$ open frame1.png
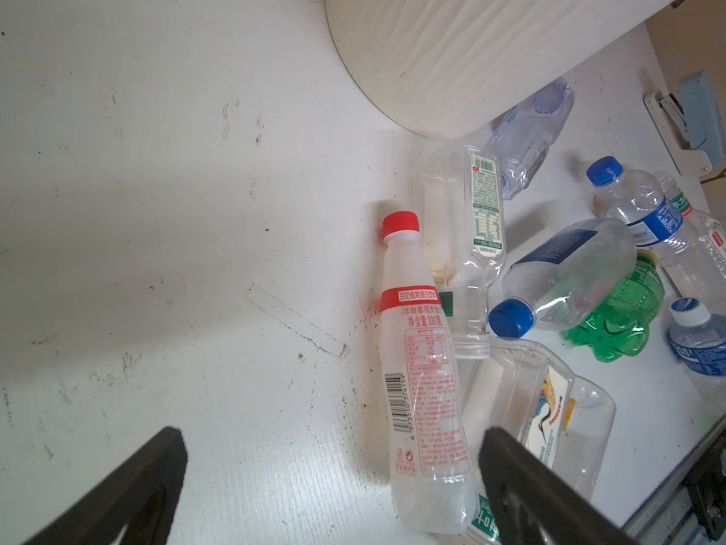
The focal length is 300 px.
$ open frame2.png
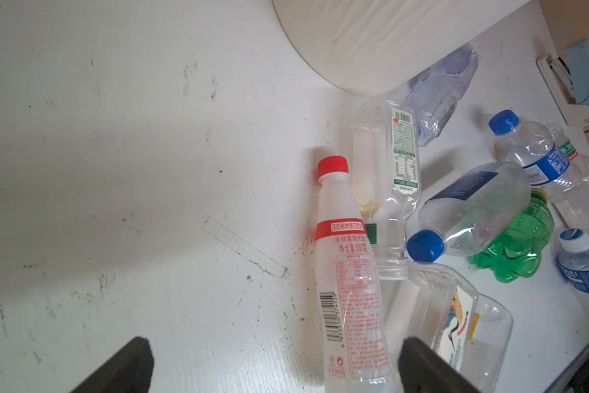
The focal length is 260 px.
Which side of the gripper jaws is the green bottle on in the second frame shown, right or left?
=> right
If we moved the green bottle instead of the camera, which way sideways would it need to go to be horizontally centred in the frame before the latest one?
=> left
